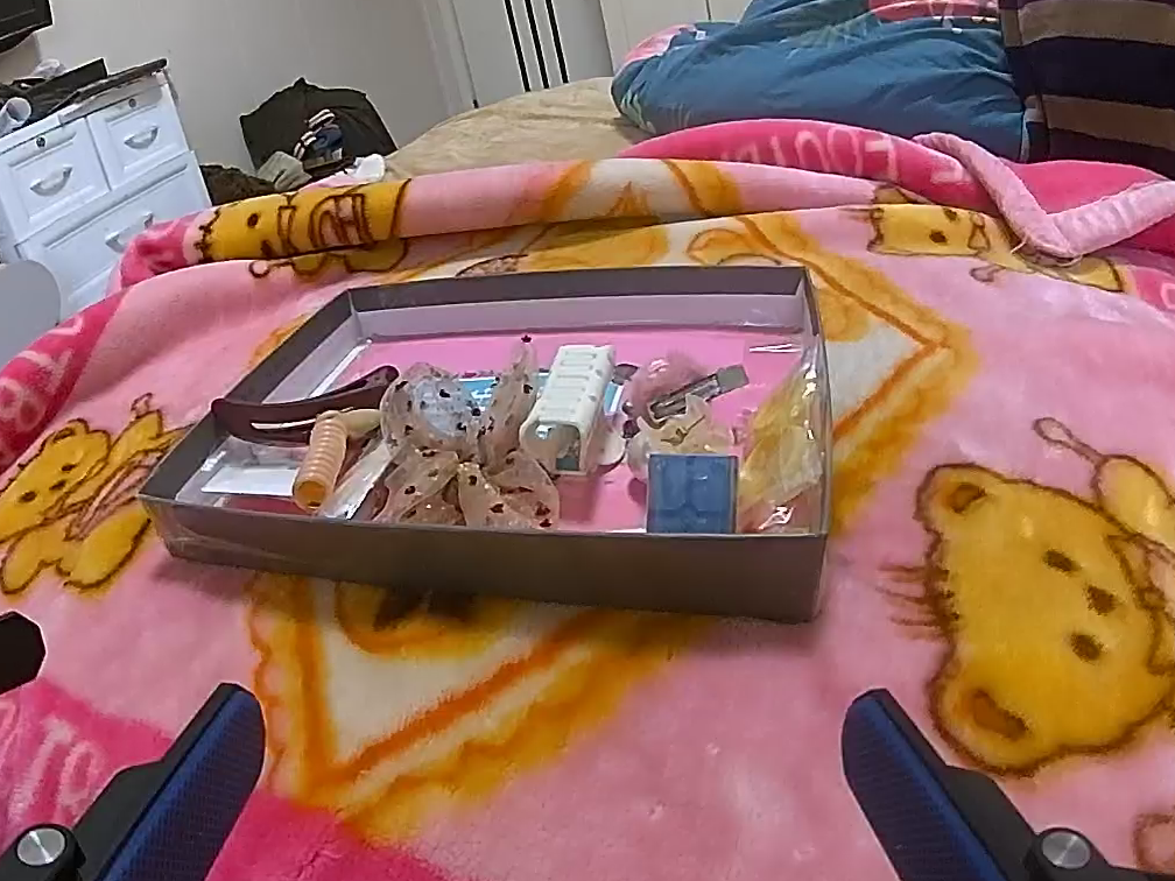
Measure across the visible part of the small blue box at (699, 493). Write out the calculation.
Physical span ≈ 3.1 cm
Opposite edges: (646, 493), (735, 494)
Span in pixels = √((735 - 646)² + (494 - 493)²) = 89 px
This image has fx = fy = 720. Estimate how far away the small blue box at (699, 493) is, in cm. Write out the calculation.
Distance = focal length · physical span / span in pixels = 720 · 3.1 / 89 = 25.1 cm
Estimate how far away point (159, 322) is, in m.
0.523
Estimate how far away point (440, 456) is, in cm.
29.5
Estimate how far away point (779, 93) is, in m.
0.603
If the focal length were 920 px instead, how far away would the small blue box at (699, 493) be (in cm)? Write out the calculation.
Distance = focal length · physical span / span in pixels = 920 · 3.1 / 89 = 32.0 cm
